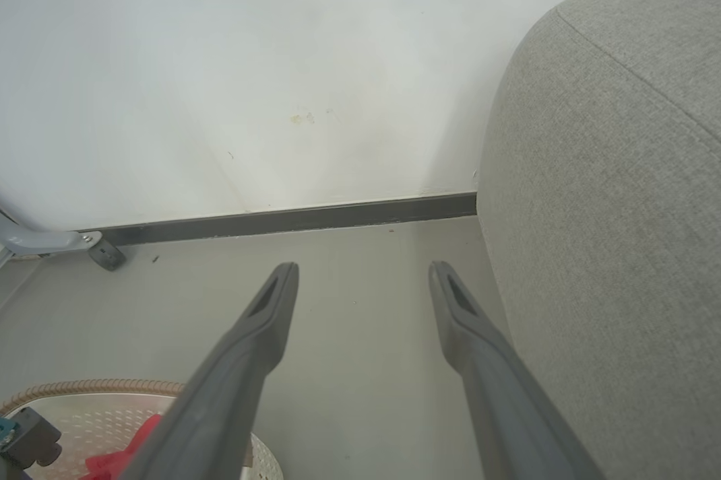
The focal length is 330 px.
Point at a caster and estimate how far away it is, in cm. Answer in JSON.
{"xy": [106, 255], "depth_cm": 61.4}
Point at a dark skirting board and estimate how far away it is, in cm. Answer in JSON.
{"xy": [281, 221], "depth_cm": 59.8}
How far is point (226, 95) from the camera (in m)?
0.43
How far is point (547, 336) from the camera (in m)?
0.22
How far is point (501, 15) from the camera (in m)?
0.34
